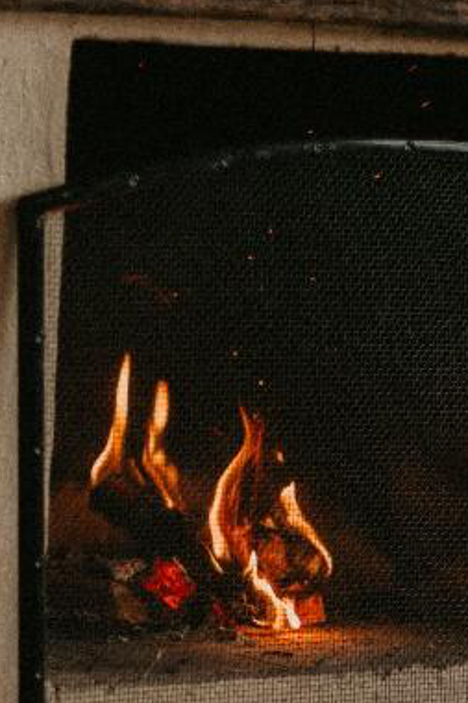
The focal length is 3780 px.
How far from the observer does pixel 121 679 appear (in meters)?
5.75

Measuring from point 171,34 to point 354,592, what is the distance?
982mm

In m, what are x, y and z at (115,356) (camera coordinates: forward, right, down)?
(5.68, -0.18, 0.01)

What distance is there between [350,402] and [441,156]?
403mm

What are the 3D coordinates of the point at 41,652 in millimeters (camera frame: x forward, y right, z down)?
(5443, -277, 433)

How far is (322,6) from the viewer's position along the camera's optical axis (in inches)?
225

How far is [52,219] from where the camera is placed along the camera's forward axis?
5.47 metres

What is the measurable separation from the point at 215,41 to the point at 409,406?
2.17 ft

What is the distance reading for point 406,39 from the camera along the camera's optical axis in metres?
5.89

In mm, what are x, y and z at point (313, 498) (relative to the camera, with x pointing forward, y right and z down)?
(5925, 125, 231)

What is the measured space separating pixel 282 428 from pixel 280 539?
355 mm

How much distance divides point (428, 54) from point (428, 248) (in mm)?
325

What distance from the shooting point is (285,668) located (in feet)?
19.4

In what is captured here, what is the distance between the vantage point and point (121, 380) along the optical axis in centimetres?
573

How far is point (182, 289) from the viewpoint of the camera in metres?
5.60

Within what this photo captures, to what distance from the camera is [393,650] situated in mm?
6040

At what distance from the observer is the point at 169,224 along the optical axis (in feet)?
18.5

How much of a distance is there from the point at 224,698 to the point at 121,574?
340 mm
